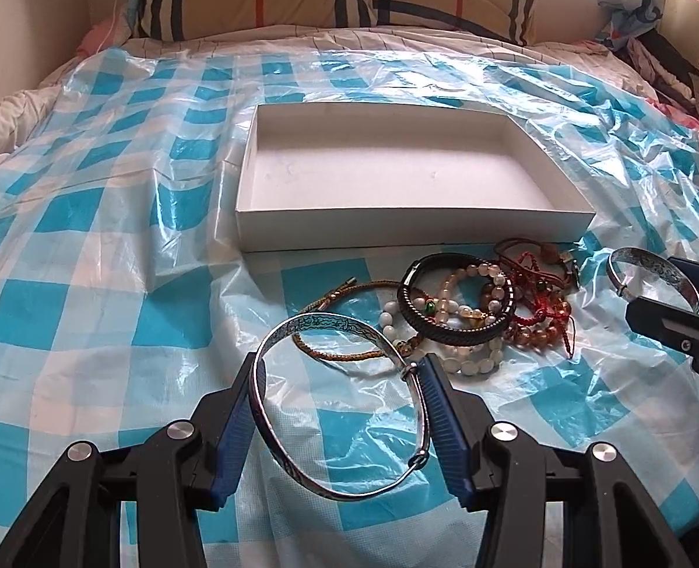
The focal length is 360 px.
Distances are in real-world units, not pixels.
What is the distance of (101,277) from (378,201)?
8.71 inches

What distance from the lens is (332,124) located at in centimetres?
35.1

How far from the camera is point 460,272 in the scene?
233 mm

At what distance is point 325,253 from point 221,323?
0.09 m

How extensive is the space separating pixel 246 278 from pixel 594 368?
221 mm

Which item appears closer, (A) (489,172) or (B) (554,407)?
(B) (554,407)

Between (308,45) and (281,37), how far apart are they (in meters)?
0.10

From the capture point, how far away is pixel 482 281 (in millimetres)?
236

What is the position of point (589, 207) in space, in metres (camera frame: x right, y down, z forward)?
(0.213, -0.065, 0.261)

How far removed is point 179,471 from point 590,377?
21.2 cm

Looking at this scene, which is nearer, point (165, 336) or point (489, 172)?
point (165, 336)

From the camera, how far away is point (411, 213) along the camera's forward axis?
231 mm

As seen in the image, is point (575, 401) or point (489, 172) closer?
point (575, 401)

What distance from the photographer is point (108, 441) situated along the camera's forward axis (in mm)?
131

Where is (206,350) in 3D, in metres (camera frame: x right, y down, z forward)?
(-0.078, 0.037, 0.184)

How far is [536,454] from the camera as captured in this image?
66 millimetres

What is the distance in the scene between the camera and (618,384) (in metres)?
0.17

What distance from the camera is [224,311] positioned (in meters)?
0.18

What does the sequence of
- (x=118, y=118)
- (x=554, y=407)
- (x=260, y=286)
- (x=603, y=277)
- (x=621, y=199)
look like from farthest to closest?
(x=118, y=118)
(x=621, y=199)
(x=603, y=277)
(x=260, y=286)
(x=554, y=407)

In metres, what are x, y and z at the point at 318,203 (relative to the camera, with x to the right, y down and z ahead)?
(-0.025, -0.065, 0.282)

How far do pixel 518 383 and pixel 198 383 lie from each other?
0.557 feet

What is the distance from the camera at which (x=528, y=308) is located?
0.743ft

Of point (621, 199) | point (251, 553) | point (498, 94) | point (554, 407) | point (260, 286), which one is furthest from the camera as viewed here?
point (498, 94)
